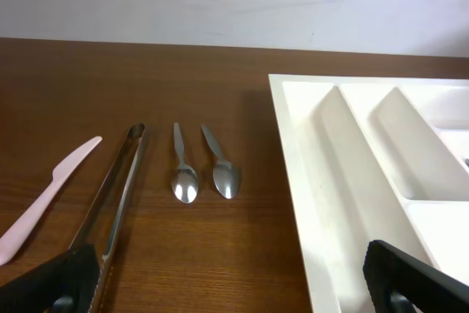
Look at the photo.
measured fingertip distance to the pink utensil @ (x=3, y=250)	24.5 centimetres
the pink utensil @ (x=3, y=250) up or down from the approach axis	down
